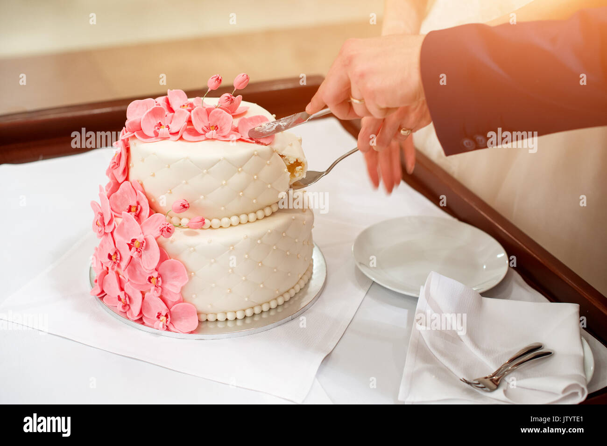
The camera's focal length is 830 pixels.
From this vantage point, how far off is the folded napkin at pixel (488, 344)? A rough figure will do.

0.94 m

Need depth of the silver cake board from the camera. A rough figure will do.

1.00 m

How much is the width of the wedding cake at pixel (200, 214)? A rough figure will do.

0.26 m

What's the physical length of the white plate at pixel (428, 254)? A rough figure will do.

0.21 m

